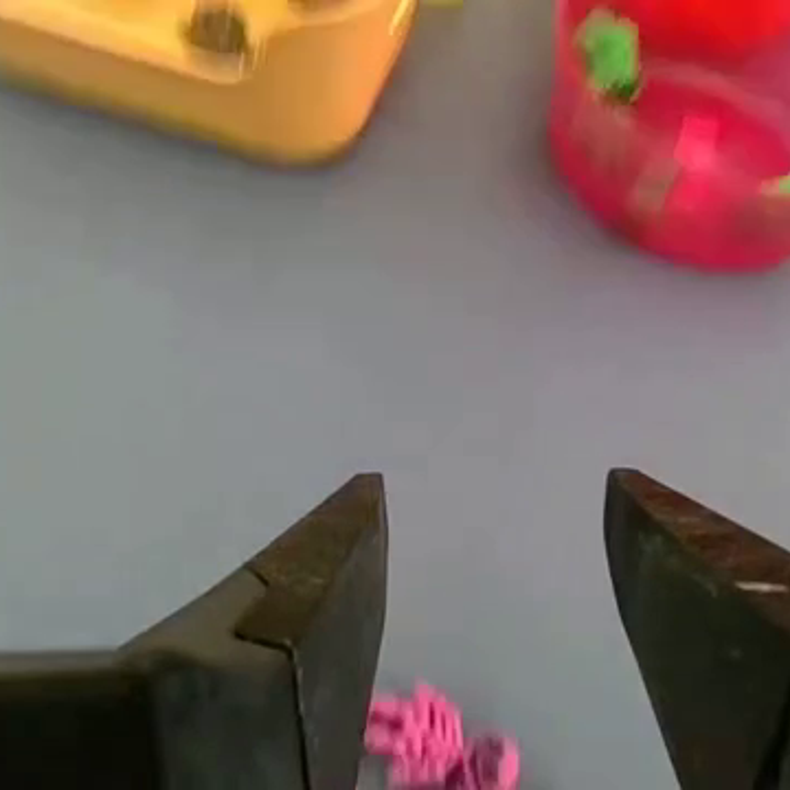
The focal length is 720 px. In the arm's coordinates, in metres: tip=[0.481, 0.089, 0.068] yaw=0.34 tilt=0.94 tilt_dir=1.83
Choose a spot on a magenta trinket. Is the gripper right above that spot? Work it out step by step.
Magenta trinket: pixel (433, 736)
Spot straight below the gripper: (434, 631)
Gap right in the image ≈ -0.002 m
Gap up in the image ≈ -0.024 m
Image right, in the arm's axes = (cos(yaw), sin(yaw)) = (cos(0.34), sin(0.34)) = (0.943, 0.333)
Image up, in the arm's axes = (-sin(yaw), cos(yaw)) = (-0.333, 0.943)
Move = gap right · image right + gap up · image up = -0.002 · (0.943, 0.333) + (-0.024) · (-0.333, 0.943) = (0.006, -0.023) m
Target = tip + move = (0.481, 0.089) + (0.006, -0.023) = (0.487, 0.066) m
Length of the move = √(0.006² + (-0.023)²) = 0.024 m
Lined up (within 0.02 m)? 0.024 ≥ 0.02, so no
